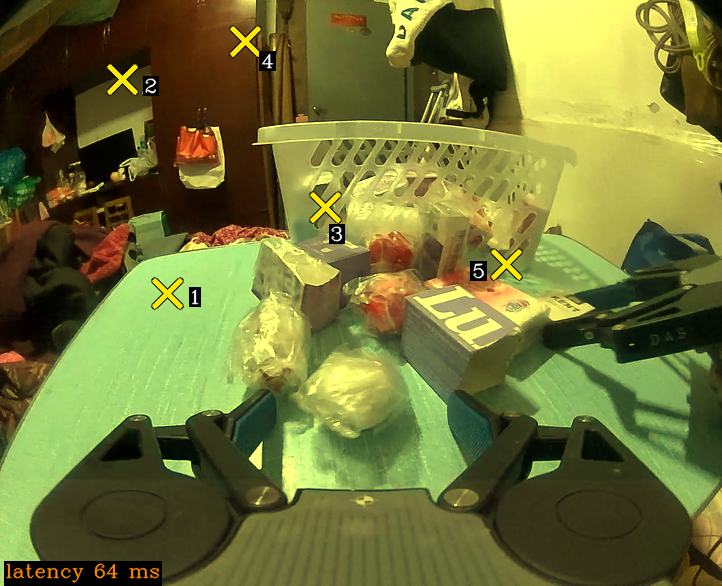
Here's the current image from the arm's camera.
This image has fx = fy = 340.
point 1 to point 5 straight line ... 12.4 inches
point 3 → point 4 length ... 88.3 inches
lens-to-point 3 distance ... 10.3 inches
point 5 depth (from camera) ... 11.6 inches
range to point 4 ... 59.9 inches
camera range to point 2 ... 67.1 inches
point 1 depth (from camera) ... 10.6 inches
